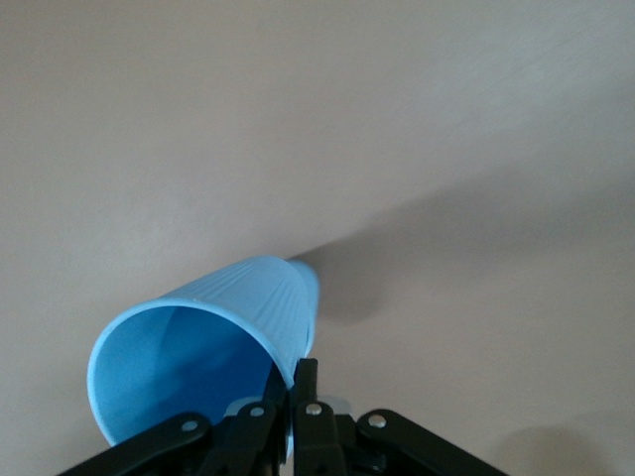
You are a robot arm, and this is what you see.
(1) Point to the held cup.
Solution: (202,342)
